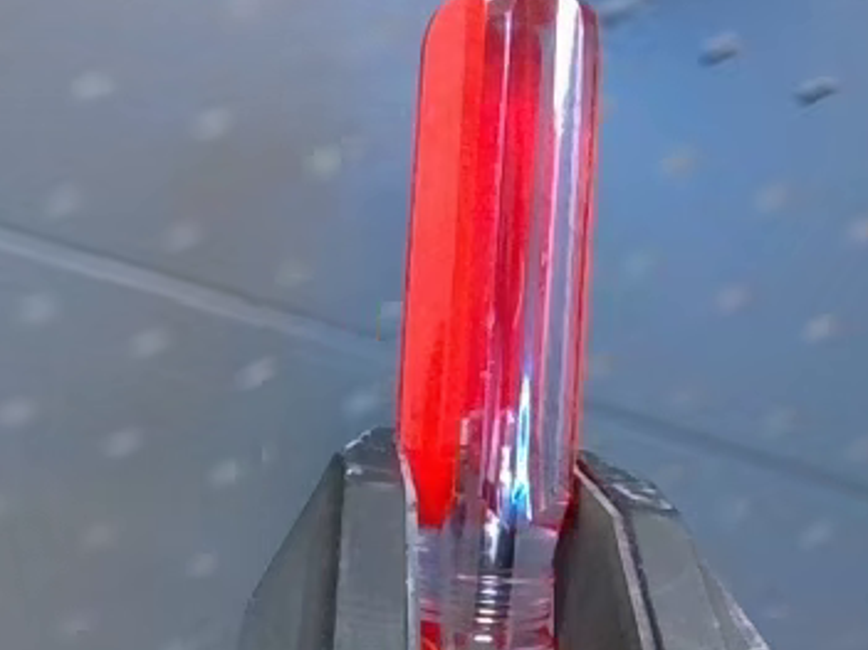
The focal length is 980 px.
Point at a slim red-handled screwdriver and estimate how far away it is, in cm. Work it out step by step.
Position in the image: (498, 322)
Edge pixels: (400, 353), (586, 364)
Size in the image = sqrt((586 - 400)^2 + (364 - 353)^2) = 186 px
Real size ≈ 2.2 cm
Depth = focal length * real size / size in the image = 980 * 2.2 / 186 = 11.6 cm
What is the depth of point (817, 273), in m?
0.223
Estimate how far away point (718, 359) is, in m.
0.225
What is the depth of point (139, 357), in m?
0.210
